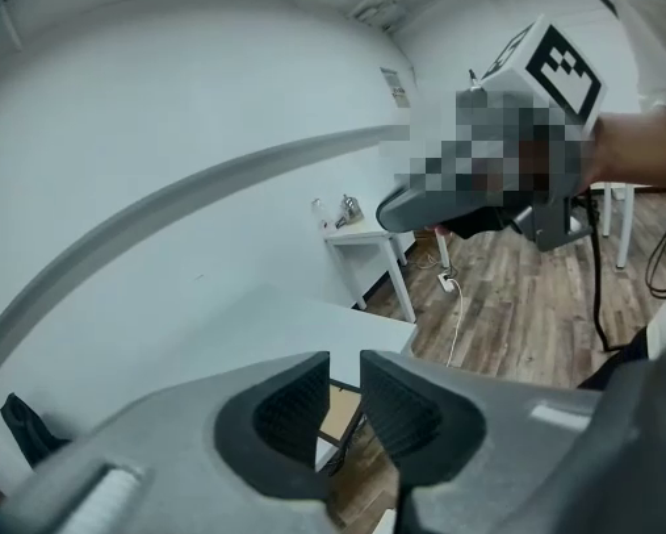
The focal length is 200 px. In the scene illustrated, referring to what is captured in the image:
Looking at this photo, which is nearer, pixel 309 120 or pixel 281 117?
pixel 281 117

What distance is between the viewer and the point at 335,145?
1.56 metres

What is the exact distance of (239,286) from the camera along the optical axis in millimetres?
1189

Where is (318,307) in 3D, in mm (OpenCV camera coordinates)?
(-52, 141, 692)

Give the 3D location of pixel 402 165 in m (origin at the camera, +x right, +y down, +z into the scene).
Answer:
(0.846, -1.257, 2.168)

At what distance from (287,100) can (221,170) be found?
0.68 meters

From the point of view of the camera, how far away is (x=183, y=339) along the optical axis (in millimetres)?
984

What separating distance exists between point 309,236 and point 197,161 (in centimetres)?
87.4

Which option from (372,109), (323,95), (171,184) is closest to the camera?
(171,184)

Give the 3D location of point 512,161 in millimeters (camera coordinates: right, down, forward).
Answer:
(102, -60, 78)

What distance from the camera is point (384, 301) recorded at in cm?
175.8

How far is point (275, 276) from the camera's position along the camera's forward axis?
52.36 inches

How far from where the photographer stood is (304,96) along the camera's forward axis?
1.19 m

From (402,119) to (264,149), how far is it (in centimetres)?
186.9

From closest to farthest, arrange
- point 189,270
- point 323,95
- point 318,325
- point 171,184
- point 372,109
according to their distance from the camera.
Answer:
point 318,325, point 171,184, point 189,270, point 323,95, point 372,109

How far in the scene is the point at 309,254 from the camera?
1.48 m

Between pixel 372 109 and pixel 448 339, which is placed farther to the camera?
pixel 372 109

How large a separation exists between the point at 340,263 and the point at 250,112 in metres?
1.26

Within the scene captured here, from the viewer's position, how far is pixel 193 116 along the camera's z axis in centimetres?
80.8

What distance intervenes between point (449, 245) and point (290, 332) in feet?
6.85

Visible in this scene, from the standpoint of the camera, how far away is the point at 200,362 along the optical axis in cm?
69.2

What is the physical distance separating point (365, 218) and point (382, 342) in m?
1.22

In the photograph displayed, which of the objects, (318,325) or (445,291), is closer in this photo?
(318,325)
